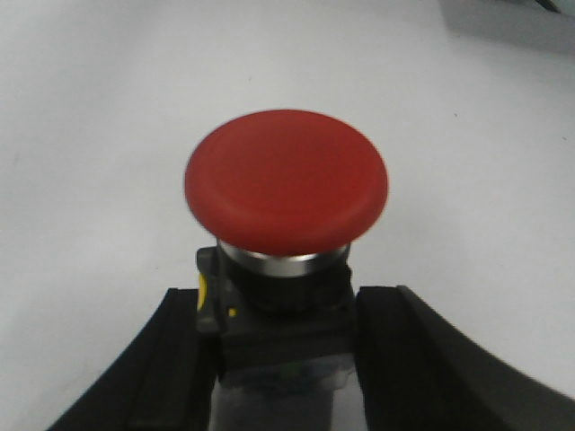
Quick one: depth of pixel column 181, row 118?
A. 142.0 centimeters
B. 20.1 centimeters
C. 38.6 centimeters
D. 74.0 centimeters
B.
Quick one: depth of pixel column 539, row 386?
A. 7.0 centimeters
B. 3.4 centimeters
A.
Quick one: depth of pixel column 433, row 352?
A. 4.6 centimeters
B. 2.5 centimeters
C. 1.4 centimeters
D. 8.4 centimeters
D.
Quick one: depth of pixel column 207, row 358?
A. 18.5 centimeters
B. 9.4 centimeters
B.
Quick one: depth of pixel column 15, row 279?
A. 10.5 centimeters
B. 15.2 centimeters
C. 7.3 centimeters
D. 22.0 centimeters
B.
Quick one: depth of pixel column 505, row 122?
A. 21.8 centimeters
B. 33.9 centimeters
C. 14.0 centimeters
A.
